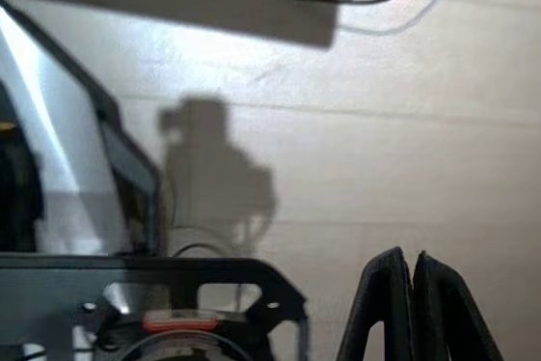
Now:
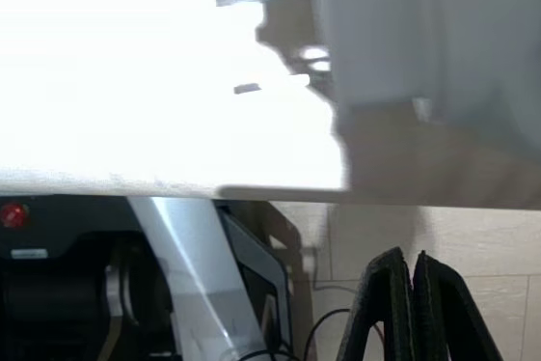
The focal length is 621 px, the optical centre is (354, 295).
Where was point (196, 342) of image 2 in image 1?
[63, 241]
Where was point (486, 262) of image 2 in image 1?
[329, 209]
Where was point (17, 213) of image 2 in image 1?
out of view
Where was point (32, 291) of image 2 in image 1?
out of view
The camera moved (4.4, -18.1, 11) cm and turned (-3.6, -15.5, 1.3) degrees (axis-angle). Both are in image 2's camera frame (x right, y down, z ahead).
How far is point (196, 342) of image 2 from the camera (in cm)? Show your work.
Match in image 1: (63, 241)
Lens distortion: small
Corrected for the turn = (63, 241) rotated by (3.6, 15.5, -1.3) degrees = (246, 212)
Shift in y = 212 - 342 = -130 px
Pixels from centre = 212 - 295 = -83 px
Depth = (focal length * move down - pixels from centre * move ahead) / shift = (621 * (-18.1) - (-83) * 11) / (-130) = (-11240.1 - (-913)) / (-130) = -10327.1 / (-130) = 79.4 cm
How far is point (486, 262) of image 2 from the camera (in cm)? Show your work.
Match in image 1: (329, 209)
Lens distortion: small
Corrected for the turn = (329, 209) rotated by (3.6, 15.5, -1.3) degrees = (498, 164)
Shift in y = 164 - 262 = -98 px
Pixels from centre = 164 - 295 = -131 px
Depth = (focal length * move down - pixels from centre * move ahead) / shift = (621 * (-18.1) - (-131) * 11) / (-98) = (-11240.1 - (-1441)) / (-98) = -9799.1 / (-98) = 100.0 cm
